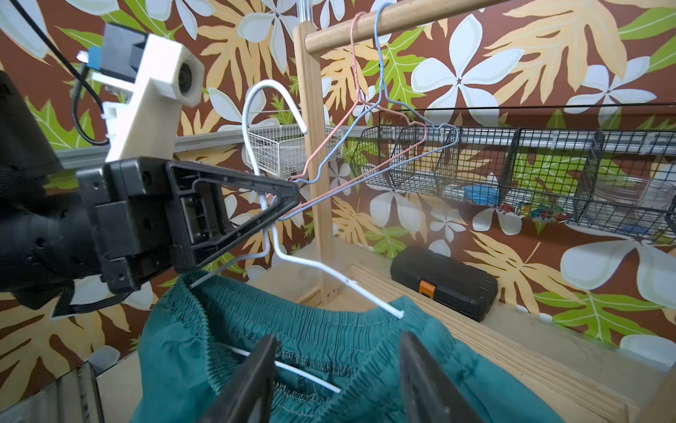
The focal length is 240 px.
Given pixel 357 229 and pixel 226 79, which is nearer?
pixel 226 79

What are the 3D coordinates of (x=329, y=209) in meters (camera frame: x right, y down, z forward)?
(-0.016, -0.002, 0.551)

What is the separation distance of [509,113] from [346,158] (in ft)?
1.511

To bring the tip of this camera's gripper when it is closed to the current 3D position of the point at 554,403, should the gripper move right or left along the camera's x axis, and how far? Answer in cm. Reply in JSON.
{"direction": "right", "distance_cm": 36.8}

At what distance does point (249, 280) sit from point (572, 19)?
3.143ft

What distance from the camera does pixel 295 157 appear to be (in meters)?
0.629

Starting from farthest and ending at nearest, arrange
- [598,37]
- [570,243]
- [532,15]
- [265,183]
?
[570,243] → [532,15] → [598,37] → [265,183]

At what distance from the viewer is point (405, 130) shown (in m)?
0.633

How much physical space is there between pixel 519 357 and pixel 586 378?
0.087 metres

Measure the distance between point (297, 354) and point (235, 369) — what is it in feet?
0.175

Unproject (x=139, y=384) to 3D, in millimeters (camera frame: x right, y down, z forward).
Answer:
(-396, 324, 475)

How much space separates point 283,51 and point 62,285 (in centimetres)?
75.9

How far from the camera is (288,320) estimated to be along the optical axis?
8.89 inches

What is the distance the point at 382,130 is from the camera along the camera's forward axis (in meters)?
0.678

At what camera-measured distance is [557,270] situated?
0.535 metres

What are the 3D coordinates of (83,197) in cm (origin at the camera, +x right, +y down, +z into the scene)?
(-12.4, -0.6, 11.6)

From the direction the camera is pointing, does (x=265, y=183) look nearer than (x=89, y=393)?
Yes

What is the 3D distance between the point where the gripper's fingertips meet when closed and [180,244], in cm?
11.4

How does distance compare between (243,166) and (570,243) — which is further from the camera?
(243,166)

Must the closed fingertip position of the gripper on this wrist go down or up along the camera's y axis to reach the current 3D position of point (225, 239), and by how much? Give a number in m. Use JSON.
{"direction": "up", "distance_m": 0.033}

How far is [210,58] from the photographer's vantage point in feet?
1.885

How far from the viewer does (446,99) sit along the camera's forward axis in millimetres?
570

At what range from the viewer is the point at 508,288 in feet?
2.015

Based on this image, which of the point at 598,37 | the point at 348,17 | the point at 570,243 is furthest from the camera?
the point at 348,17

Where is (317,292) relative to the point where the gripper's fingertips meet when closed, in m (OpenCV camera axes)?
(-0.049, 0.145, 0.516)

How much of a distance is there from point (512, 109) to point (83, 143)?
2.780 feet

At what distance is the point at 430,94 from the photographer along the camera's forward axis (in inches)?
23.24
